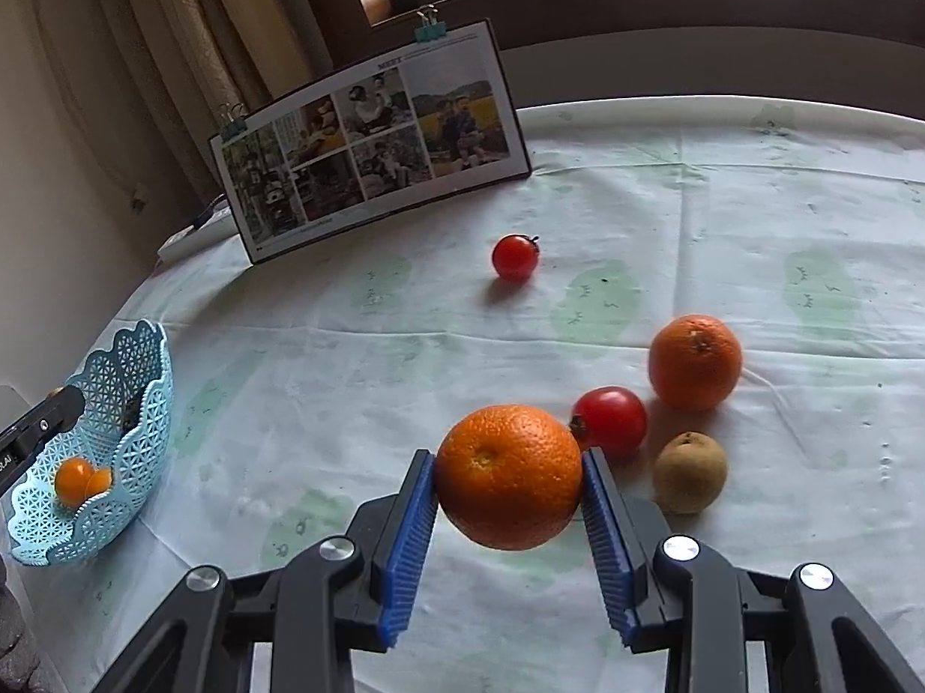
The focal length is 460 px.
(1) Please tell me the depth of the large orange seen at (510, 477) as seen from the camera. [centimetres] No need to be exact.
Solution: Looks like 10 centimetres.
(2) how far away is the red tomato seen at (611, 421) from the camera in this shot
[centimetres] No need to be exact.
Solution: Depth: 16 centimetres.
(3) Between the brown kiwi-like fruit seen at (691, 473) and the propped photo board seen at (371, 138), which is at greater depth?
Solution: My answer is the propped photo board.
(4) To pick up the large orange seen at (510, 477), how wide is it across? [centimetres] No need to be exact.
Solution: The large orange seen at (510, 477): about 4 centimetres.
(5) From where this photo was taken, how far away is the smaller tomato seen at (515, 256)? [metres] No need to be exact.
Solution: Depth: 0.26 metres.
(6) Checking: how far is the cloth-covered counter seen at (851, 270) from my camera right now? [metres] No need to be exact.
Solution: 0.20 metres from the camera.
